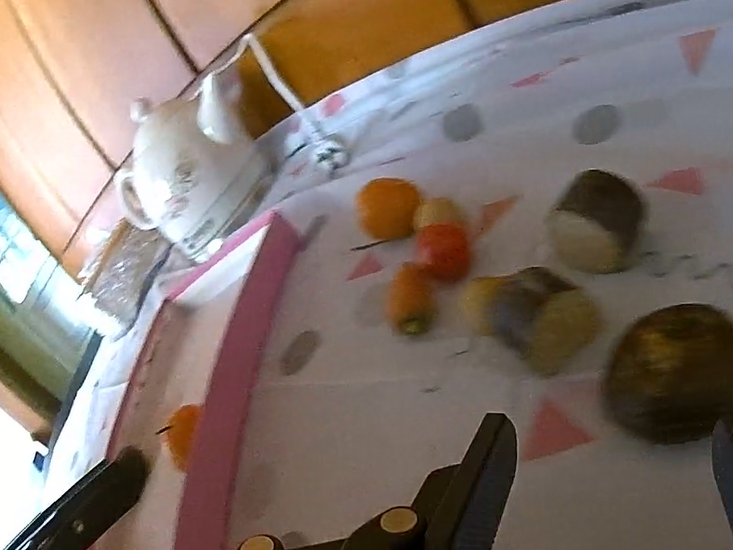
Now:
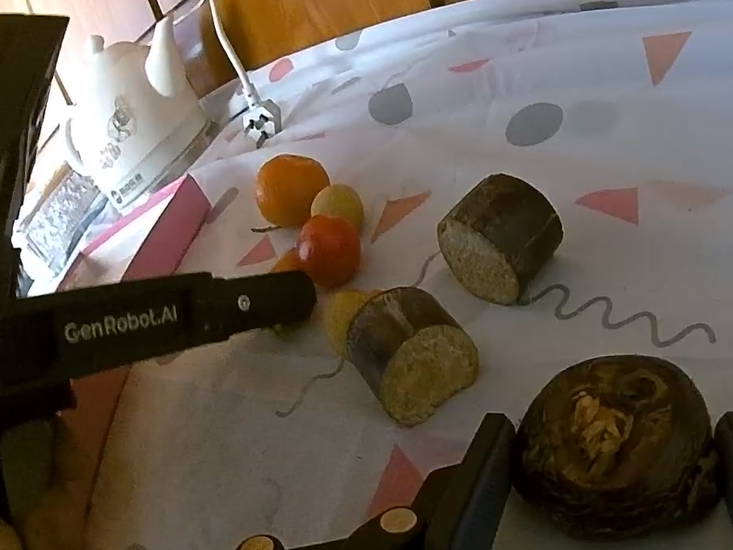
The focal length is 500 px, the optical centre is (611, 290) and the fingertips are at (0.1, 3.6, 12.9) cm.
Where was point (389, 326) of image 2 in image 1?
[528, 297]
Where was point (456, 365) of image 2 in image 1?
[582, 323]
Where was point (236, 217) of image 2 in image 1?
[331, 240]
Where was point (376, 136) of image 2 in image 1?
[454, 152]
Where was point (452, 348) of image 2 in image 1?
[579, 309]
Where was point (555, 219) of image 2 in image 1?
[638, 201]
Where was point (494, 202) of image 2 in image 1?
[593, 192]
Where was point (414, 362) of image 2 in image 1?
[551, 324]
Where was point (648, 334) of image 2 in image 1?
[727, 280]
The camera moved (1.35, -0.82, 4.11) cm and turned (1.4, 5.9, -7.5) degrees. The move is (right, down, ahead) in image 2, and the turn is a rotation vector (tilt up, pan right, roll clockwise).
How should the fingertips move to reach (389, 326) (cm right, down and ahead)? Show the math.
Same point in image 1: (528, 297)
Lens distortion: too large to triangulate
Depth ≈ 12.4 cm
Right of the camera ≈ -5.9 cm
Down from the camera ≈ 0.9 cm
Offset = (right, down, depth) − fingertips = (-5.9, 0.9, 12.4) − (0.1, 3.6, 12.9) = (-6.0, -2.7, -0.5) cm
If I closed now, would that point be between the fingertips? no
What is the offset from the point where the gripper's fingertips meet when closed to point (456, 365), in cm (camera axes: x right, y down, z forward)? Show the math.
Same point in image 1: (582, 323)
Lens distortion: too large to triangulate
Depth ≈ 13.4 cm
Right of the camera ≈ -4.3 cm
Down from the camera ≈ 2.1 cm
Offset = (right, down, depth) − fingertips = (-4.3, 2.1, 13.4) − (0.1, 3.6, 12.9) = (-4.4, -1.5, 0.5) cm
If I closed now, would that point be between the fingertips? maybe
